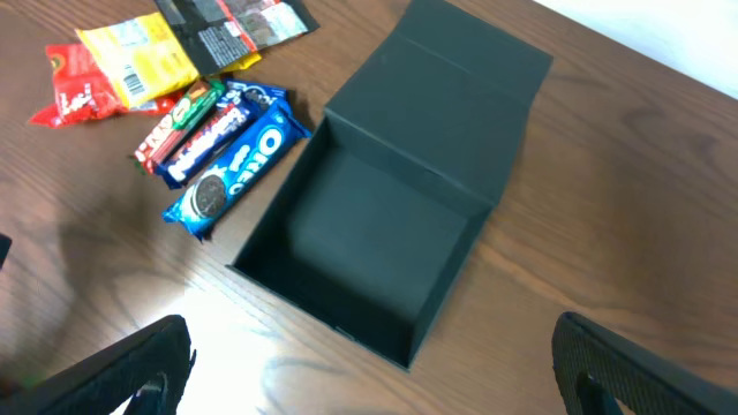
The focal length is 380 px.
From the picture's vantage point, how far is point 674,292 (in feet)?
1.435

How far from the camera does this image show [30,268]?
425mm

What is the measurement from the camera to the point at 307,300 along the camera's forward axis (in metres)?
0.426

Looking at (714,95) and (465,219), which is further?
(714,95)

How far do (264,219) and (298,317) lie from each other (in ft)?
0.423

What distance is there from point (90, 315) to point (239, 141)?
10.20 inches

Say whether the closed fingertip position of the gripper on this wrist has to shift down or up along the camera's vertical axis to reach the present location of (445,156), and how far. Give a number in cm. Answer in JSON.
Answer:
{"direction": "up", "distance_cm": 8.6}

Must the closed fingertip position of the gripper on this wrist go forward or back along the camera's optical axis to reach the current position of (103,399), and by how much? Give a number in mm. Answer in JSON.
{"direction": "back", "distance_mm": 30}

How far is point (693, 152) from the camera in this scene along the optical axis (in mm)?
468

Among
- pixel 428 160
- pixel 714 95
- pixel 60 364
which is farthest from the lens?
pixel 714 95

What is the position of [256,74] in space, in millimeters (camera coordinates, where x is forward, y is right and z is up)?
(470, -137, 166)

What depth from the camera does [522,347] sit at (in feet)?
1.389

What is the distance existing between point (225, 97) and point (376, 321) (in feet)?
1.029

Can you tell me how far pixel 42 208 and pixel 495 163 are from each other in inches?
20.63

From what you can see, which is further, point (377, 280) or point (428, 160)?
point (377, 280)

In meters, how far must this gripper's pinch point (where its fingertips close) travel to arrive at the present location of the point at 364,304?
0.340

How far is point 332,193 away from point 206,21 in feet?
0.841

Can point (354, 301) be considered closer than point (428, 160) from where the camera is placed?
No

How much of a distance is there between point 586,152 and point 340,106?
0.313 meters

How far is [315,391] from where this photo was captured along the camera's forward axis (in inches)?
16.18

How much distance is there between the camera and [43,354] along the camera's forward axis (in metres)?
0.410

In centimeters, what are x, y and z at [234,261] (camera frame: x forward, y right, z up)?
(34.8, -12.2, -5.2)

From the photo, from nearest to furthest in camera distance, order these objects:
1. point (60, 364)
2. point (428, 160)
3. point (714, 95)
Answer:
point (428, 160), point (60, 364), point (714, 95)

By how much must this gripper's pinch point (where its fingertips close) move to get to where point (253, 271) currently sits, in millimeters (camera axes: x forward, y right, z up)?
(315, -123, -37)

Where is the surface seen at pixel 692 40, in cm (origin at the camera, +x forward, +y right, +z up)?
(46.0, 40.5, 20.4)

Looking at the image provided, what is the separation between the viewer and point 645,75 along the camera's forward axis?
1.590 feet

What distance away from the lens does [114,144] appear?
45.1cm
